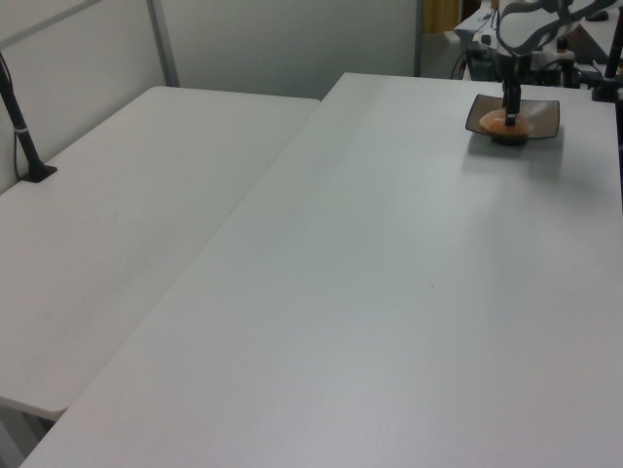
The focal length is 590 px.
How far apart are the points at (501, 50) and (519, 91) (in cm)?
10.0
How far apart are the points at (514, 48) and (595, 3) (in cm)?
18.1
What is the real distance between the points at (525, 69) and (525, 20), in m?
0.216
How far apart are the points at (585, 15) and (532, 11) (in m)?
0.100
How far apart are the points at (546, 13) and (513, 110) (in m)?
0.296
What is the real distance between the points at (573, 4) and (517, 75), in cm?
29.2
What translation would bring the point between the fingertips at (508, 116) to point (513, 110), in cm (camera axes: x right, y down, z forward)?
-1.7, 0.3, -8.5
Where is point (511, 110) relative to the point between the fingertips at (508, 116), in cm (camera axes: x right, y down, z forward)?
-2.1, 0.3, -8.4
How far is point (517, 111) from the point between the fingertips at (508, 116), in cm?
8.9
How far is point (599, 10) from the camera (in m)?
1.051
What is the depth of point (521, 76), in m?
1.354
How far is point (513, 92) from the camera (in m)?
1.347
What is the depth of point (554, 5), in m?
1.092
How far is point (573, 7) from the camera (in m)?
1.066
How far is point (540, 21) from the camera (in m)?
1.125
